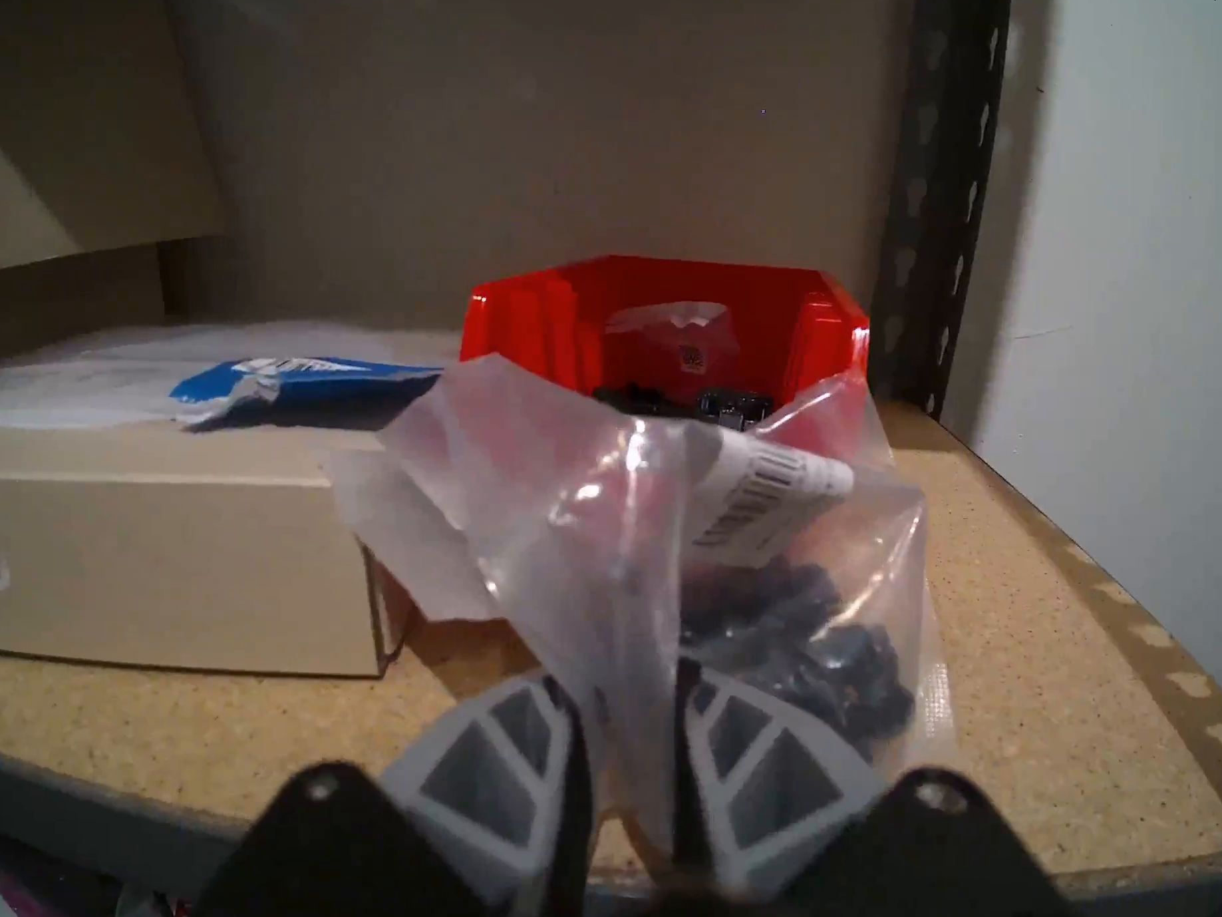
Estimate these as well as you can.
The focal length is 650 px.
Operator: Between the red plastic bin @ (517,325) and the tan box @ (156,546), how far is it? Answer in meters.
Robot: 0.109 m.
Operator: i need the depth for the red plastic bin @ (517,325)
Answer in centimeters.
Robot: 18.7 cm.
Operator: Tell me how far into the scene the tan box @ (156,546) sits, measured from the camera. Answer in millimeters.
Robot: 121 mm.
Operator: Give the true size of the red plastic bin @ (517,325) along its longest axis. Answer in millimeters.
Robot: 103 mm.
